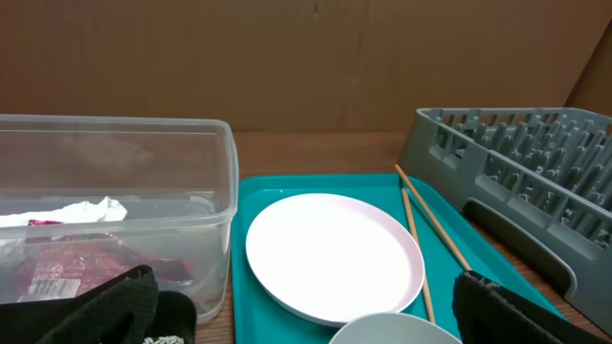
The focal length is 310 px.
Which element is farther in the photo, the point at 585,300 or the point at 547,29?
the point at 547,29

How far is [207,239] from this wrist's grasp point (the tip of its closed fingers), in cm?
14.7

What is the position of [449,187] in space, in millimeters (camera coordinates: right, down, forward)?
(216, 22, 467)

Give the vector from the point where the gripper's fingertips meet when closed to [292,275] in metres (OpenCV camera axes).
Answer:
(-0.013, 0.067, 0.210)

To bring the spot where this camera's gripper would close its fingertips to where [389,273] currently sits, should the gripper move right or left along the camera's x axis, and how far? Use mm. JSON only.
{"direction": "right", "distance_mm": 87}

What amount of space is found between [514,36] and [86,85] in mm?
843

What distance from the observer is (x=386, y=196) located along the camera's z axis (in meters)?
0.463

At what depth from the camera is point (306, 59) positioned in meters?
0.572

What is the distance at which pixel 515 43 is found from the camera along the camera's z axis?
0.678 metres

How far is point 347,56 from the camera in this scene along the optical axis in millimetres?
590

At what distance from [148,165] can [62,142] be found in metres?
0.086

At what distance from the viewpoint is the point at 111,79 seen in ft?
1.655

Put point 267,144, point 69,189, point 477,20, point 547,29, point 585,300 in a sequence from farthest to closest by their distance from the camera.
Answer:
point 547,29 > point 477,20 > point 267,144 > point 69,189 > point 585,300

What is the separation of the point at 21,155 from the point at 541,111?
2.864ft

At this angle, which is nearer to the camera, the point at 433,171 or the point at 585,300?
the point at 585,300

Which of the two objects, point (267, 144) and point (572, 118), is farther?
point (572, 118)

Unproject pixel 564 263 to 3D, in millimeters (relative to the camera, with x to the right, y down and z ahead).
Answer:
(281, 98, 334)

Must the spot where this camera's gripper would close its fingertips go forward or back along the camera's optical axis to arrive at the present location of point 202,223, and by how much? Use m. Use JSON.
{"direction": "forward", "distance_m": 0.121}

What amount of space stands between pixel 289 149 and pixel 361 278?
305 millimetres

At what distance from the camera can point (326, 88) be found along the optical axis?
61.1 centimetres

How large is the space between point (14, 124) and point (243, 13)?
0.346 meters

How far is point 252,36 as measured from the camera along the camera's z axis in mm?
527

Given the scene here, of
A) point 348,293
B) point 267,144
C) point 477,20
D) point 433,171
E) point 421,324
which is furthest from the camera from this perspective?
point 477,20

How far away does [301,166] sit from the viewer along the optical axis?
51.4 centimetres

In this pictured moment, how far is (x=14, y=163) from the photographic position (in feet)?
1.072

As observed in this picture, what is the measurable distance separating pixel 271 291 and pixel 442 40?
0.602 meters

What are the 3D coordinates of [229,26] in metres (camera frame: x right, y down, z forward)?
(-0.127, -0.242, 0.509)
